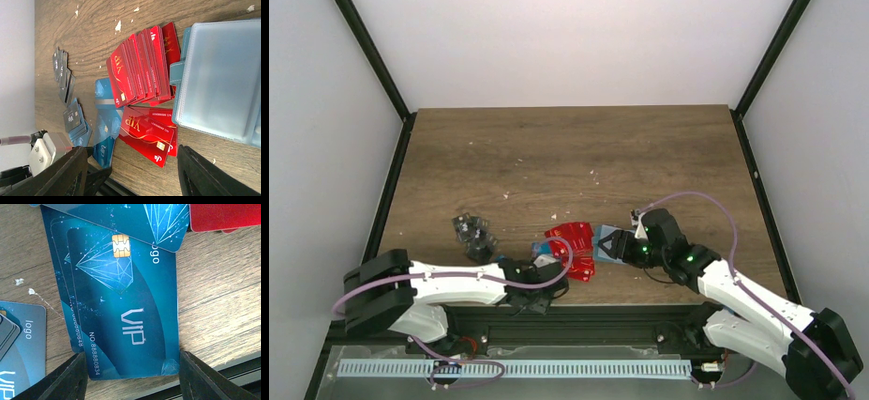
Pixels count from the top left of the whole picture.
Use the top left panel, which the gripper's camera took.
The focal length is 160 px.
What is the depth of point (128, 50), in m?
0.228
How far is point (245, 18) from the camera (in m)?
0.137
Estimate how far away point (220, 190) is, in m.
0.055
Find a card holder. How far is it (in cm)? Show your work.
Pixel: (220, 77)
Endpoints: (215, 22), (215, 135)
Size in the image = 135 - 22 = 113 px
Real size: about 9.7 cm
Distance from the camera = focal length * real size / size in the image = 160 * 9.7 / 113 = 13.7 cm
